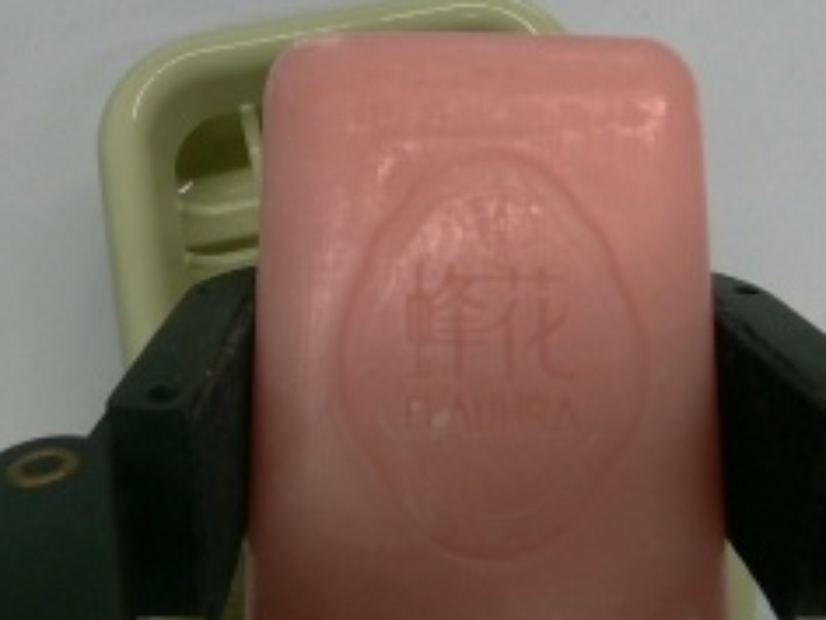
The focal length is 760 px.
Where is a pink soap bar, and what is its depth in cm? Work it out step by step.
Location: (488, 499)
Edges: (257, 367), (712, 367)
Size in the image = 712 - 257 = 455 px
Real size: about 4.9 cm
Depth = focal length * real size / size in the image = 760 * 4.9 / 455 = 8.2 cm
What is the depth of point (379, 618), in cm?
7.8
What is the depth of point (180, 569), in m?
0.07
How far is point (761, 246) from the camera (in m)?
0.16
